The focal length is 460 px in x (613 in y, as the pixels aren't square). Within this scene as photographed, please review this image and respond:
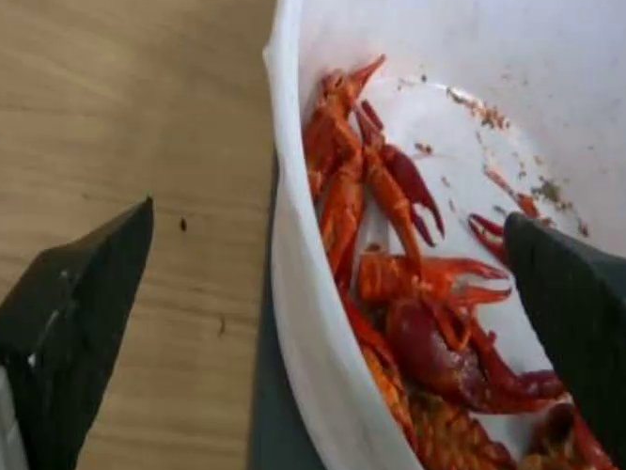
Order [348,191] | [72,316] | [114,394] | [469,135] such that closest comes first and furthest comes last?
1. [72,316]
2. [114,394]
3. [348,191]
4. [469,135]

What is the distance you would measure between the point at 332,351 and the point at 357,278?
90 mm

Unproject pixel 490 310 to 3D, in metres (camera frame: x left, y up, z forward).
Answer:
(-0.081, -0.026, 0.214)

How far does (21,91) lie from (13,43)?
2.0 centimetres

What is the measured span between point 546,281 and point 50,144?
0.181 m

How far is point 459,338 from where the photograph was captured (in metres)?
0.175

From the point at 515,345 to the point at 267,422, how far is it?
4.66 inches

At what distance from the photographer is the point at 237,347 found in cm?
17.8

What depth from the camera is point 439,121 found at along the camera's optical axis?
244 millimetres

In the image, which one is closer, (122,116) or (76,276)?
(76,276)

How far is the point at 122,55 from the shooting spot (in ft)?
0.679

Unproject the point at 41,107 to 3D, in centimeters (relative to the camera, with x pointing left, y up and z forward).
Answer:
(11.4, 4.0, 18.5)

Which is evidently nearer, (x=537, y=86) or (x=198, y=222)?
(x=198, y=222)

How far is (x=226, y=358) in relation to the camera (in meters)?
0.175

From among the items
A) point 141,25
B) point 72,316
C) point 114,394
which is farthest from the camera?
point 141,25

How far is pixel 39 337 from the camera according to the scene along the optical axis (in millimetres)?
75

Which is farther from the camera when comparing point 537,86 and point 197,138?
point 537,86

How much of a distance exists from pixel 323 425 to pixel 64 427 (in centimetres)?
8.7

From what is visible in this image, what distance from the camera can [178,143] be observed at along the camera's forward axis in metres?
0.201

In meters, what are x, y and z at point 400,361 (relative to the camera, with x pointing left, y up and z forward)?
(-0.033, -0.036, 0.173)

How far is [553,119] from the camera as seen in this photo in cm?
24.2

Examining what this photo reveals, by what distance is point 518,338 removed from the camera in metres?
0.214

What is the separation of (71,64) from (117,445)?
0.126 meters
